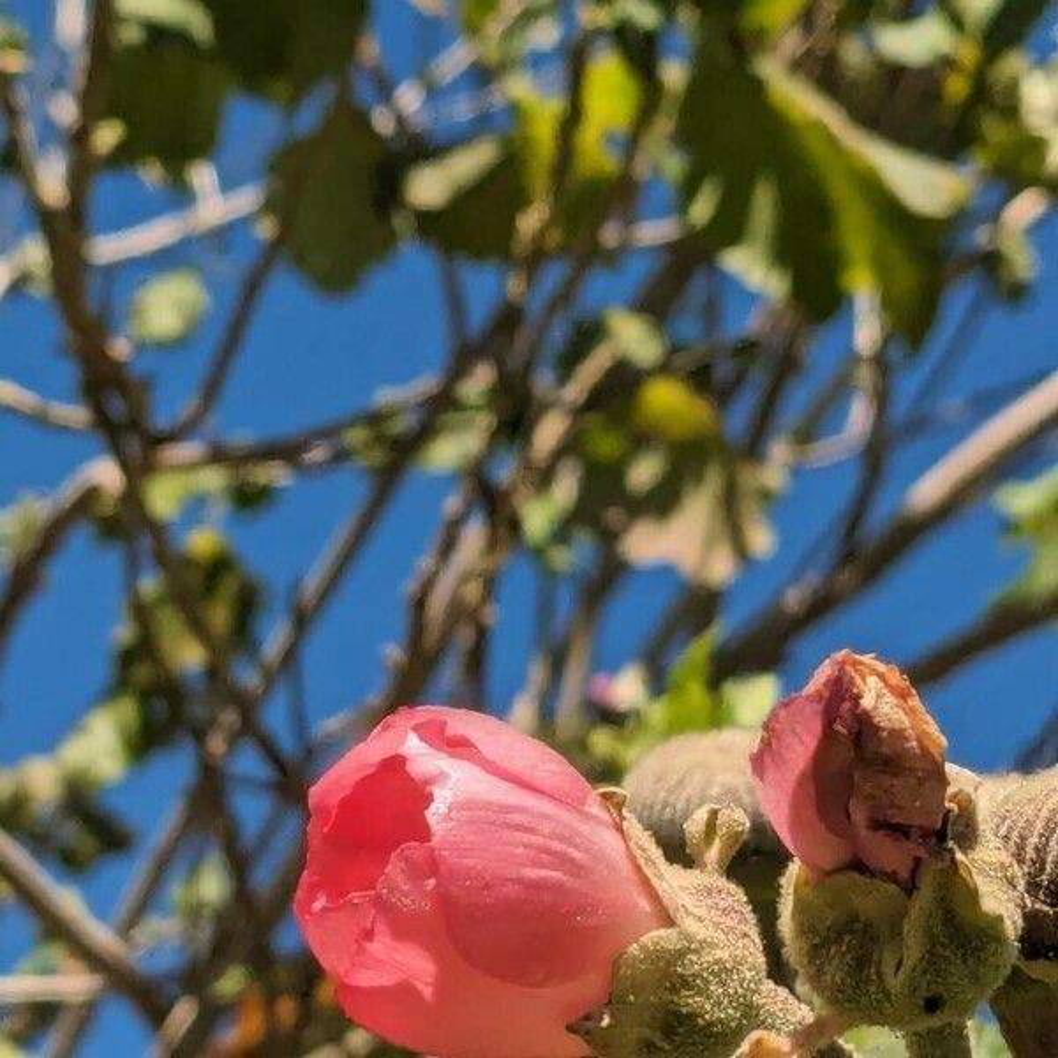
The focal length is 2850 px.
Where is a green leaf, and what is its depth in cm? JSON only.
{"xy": [524, 166], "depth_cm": 50.9}
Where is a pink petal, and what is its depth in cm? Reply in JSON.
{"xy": [533, 880], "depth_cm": 19.0}
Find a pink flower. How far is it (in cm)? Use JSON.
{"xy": [854, 769], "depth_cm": 18.2}
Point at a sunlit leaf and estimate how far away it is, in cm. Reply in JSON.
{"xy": [812, 194], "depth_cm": 41.8}
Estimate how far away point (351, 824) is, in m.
0.197
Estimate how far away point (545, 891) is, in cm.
19.0
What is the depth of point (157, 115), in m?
0.500
